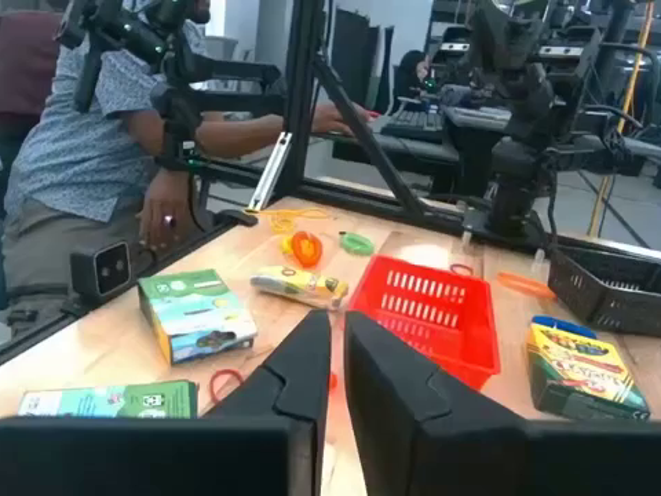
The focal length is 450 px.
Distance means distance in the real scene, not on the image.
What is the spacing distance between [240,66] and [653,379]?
0.710 metres

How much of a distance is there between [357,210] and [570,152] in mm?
327

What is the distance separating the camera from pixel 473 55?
20.91 inches

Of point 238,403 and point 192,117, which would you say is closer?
point 238,403

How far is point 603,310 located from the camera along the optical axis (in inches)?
19.27

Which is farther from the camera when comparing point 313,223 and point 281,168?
point 281,168

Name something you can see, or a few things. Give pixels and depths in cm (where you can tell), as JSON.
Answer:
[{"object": "person", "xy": [98, 124]}, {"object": "red tray", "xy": [428, 310], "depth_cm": 45.5}]

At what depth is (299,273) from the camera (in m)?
0.460

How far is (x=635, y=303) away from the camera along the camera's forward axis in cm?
48.5

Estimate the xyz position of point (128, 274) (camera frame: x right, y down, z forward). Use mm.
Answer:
(-196, 26, 421)

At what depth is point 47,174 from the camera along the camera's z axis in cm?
69.7

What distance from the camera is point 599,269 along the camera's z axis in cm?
60.3

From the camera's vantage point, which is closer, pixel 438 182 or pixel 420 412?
pixel 420 412

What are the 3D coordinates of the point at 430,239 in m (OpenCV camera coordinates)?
(0.150, -0.014, 0.695)

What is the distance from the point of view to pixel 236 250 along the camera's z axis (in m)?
0.553

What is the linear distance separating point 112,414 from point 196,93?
67.0 cm

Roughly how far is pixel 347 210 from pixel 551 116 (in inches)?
12.74

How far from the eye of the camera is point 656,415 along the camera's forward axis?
1.276 feet
